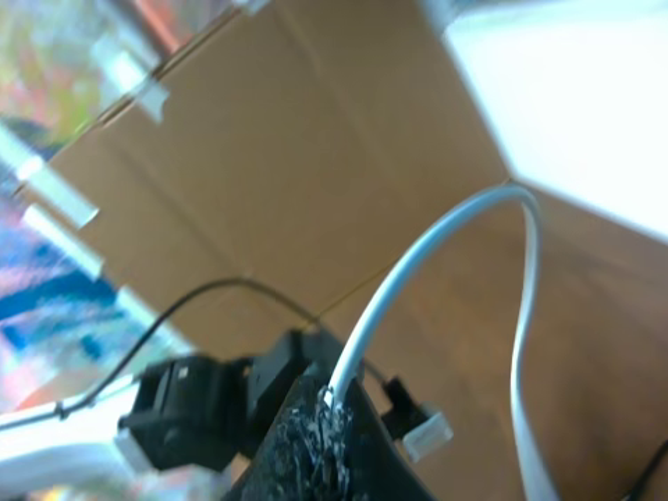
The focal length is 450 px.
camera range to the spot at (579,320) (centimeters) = 64.6
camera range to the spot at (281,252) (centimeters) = 96.7
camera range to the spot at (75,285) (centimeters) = 107.6
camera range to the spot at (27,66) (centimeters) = 86.3
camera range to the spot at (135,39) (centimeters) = 88.1
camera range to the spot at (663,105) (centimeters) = 51.0
